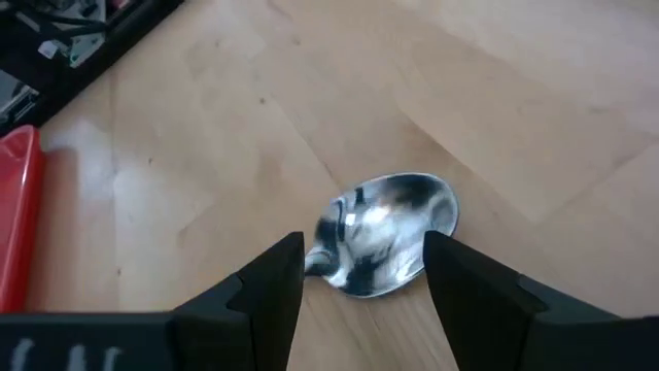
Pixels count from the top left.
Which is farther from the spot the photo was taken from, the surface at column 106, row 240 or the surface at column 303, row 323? the surface at column 106, row 240
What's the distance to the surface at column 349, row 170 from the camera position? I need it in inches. 6.0 in
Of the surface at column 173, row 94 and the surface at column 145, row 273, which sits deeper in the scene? the surface at column 173, row 94
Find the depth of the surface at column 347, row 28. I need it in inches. 8.1 in
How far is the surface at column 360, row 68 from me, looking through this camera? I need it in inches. 7.2 in
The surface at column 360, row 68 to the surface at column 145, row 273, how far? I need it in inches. 6.5 in
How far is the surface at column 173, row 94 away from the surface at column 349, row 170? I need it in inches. 7.8 in
